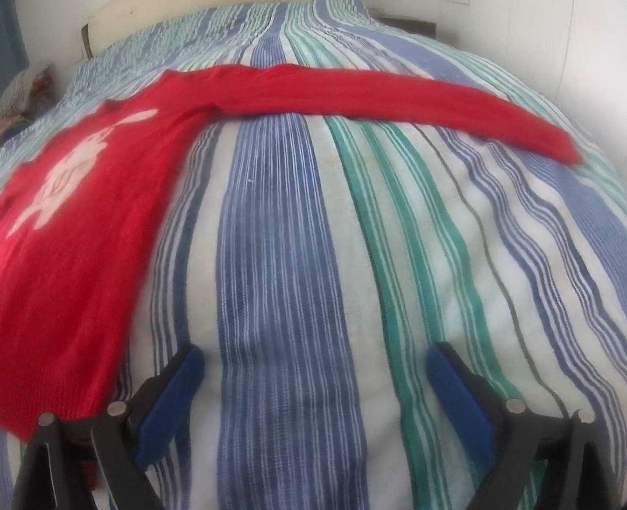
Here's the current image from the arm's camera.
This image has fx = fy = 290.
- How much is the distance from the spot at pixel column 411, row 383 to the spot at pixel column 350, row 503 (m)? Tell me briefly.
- Around 0.046 m, point to point.
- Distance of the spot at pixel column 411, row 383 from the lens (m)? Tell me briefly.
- 0.086 m, roughly.
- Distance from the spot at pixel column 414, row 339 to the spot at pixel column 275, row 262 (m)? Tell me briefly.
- Roughly 0.064 m in a straight line.
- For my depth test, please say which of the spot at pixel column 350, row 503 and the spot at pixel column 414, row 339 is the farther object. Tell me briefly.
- The spot at pixel column 414, row 339 is further.
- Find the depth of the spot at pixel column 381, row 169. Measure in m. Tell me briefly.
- Maybe 0.153 m.
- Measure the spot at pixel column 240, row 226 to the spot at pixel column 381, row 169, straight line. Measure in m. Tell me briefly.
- Around 0.083 m, point to point.
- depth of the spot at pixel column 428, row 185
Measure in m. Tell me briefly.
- The spot at pixel column 428, row 185 sits about 0.143 m away.
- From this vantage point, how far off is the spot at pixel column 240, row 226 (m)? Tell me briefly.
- Roughly 0.135 m.
